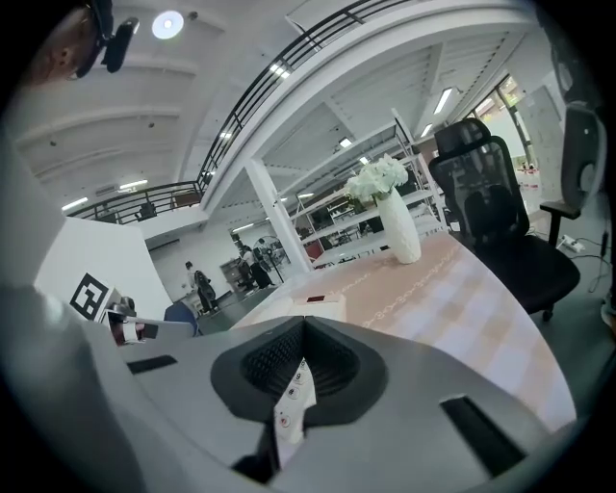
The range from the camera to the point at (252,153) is 205.9 cm.
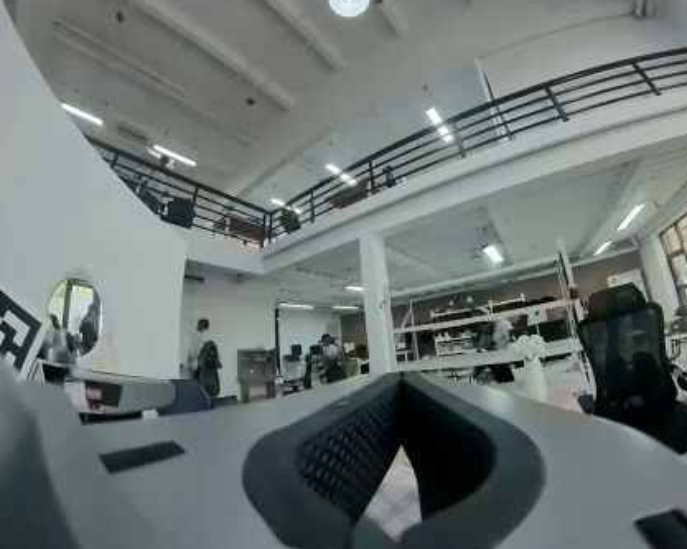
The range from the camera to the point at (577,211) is 269.1 cm.
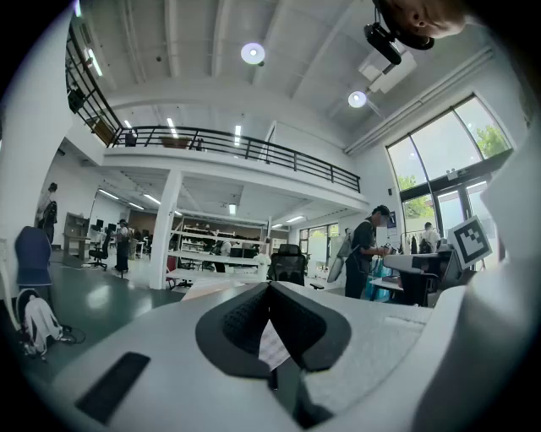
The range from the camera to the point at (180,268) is 255.8 cm.
